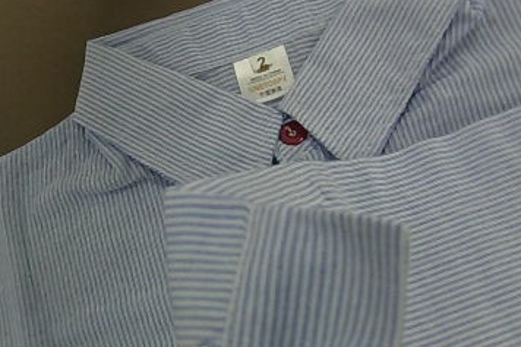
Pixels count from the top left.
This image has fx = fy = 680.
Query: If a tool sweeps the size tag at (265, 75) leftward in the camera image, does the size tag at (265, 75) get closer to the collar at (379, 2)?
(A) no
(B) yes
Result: A
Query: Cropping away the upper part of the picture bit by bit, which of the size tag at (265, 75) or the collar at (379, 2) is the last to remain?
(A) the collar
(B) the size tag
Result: B
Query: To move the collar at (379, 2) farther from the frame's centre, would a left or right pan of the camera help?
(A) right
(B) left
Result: B
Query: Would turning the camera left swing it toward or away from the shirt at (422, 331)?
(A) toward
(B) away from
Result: B
